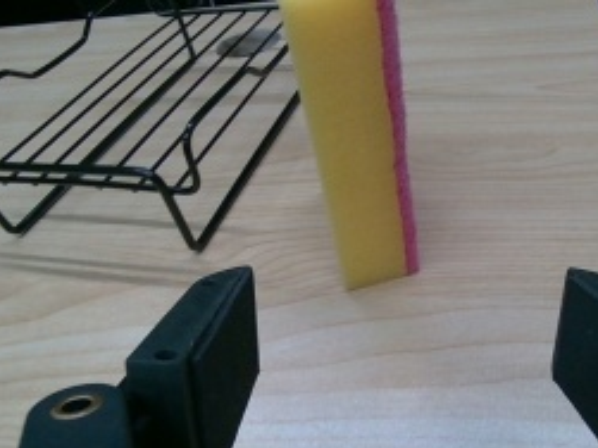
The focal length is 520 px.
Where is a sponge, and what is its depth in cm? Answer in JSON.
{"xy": [341, 32], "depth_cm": 13.2}
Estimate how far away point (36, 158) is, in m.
0.315
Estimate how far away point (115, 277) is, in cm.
22.8
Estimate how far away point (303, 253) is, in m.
0.221
